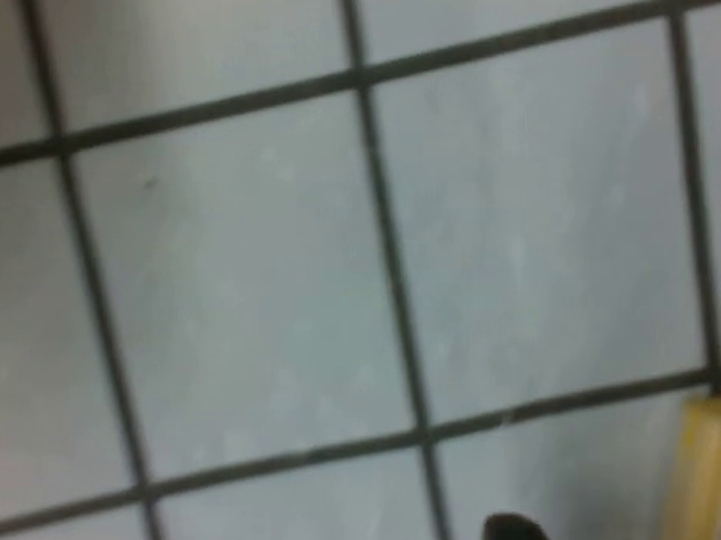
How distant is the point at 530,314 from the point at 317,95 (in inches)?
1.97

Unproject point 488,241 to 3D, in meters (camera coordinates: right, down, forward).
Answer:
(0.021, -0.005, 0.159)

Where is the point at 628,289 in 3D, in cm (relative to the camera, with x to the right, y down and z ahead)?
(4.4, 0.3, 16.0)

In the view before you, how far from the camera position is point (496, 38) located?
0.154 meters

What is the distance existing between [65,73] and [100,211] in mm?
22

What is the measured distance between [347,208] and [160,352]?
3.9cm

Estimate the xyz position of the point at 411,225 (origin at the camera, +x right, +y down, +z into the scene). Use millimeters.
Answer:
(8, -7, 158)

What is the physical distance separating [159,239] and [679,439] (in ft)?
0.306

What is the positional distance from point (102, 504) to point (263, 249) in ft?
0.170

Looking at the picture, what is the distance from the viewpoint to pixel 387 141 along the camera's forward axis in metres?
0.155

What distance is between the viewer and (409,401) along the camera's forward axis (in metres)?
0.162

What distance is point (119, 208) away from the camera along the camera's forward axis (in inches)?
6.07

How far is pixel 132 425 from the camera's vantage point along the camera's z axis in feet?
0.523

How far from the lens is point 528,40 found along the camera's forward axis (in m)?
0.154

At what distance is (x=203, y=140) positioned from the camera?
15.5 centimetres

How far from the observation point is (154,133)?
0.155m

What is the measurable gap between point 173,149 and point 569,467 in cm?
8.5

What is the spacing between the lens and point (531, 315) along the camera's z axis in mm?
161
